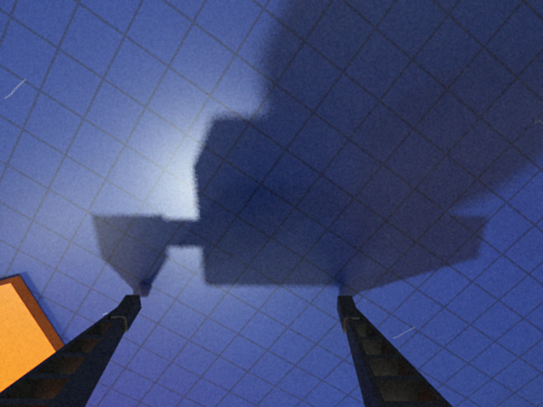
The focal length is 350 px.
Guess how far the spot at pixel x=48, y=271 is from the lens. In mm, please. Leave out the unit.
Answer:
163
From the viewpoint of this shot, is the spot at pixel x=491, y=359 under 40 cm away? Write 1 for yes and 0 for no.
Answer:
1
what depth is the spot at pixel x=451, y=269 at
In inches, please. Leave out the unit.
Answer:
6.3
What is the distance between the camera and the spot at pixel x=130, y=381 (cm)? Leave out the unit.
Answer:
18.8
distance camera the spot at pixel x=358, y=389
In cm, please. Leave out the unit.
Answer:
18.9
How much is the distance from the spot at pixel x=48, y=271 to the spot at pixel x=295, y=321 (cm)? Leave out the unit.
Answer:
11.9
